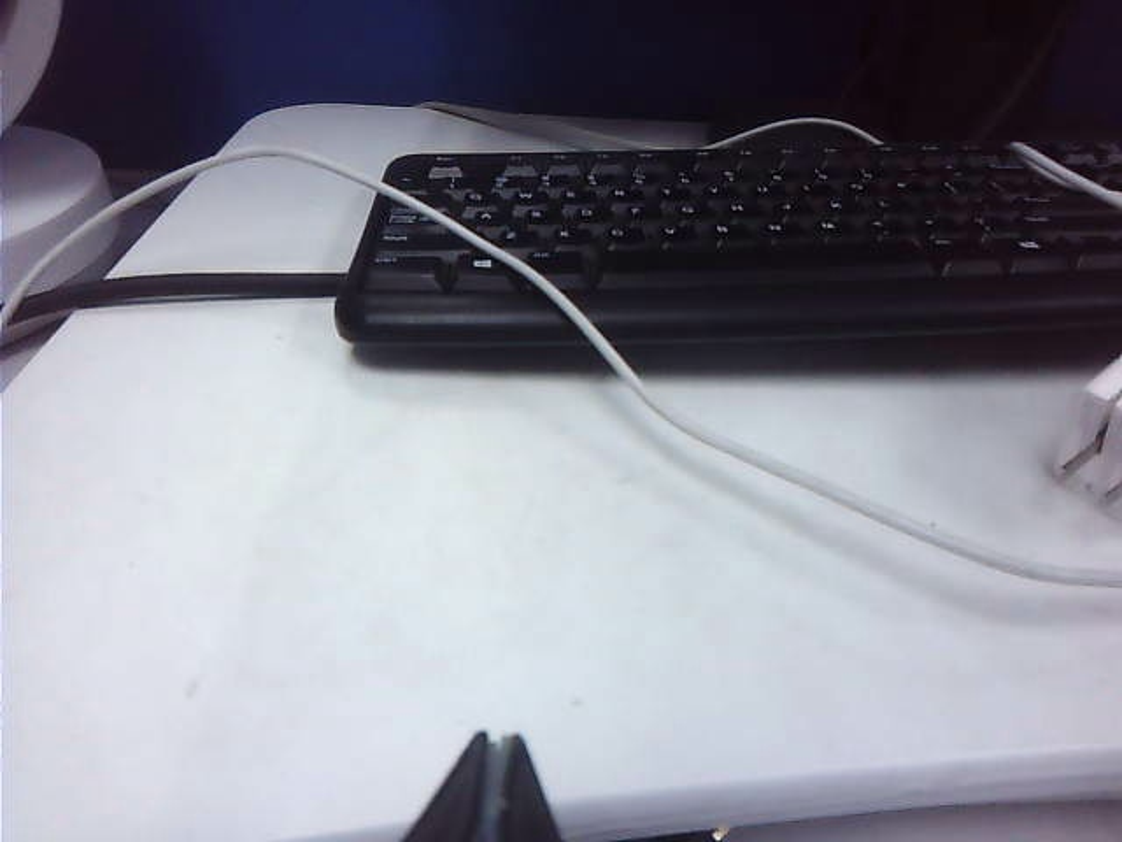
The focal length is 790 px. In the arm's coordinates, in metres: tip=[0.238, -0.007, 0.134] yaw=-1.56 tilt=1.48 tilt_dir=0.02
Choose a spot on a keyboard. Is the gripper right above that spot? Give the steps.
Keyboard: pixel (737, 244)
Where the gripper would land: below the image
Offset right in the image ≈ 0.060 m
Offset up in the image ≈ 0.195 m
Image right, in the arm's axes = (cos(yaw), sin(yaw)) = (cos(-1.56), sin(-1.56)) = (0.011, -1.000)
Image up, in the arm's axes = (-sin(yaw), cos(yaw)) = (1.000, 0.011)
Move = offset right × image right + offset up × image up = 0.060 × (0.011, -1.000) + 0.195 × (1.000, 0.011) = (0.196, -0.058) m
New position = tip + move = (0.238, -0.007) + (0.196, -0.058) = (0.434, -0.065) m
Length of the move = √(0.196² + (-0.058)²) = 0.204 m
Lined up (within 0.02 m)? 0.204 ≥ 0.02, so no
